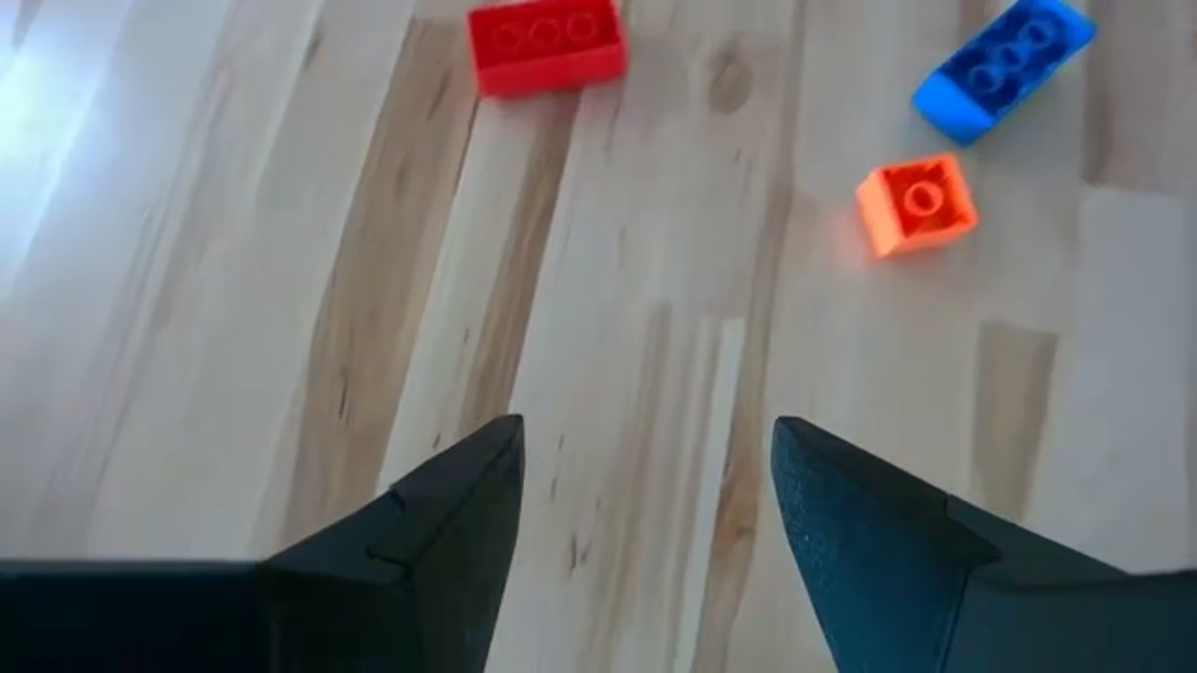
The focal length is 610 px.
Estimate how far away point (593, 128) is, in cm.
27.1
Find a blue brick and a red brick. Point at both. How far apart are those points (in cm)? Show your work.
Blue brick: pixel (1003, 68), depth ≈ 24.8 cm
Red brick: pixel (545, 43), depth ≈ 25.5 cm
Offset across the image ≈ 19.1 cm
Depth offset = 25.5 − 24.8 = 0.7 cm
Total distance = √(offset across the image² + depth offset²) = √(19.1² + 0.7²) = 19.1 cm
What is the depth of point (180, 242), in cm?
26.4
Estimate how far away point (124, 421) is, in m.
0.250
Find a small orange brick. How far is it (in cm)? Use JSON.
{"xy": [919, 202], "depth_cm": 24.0}
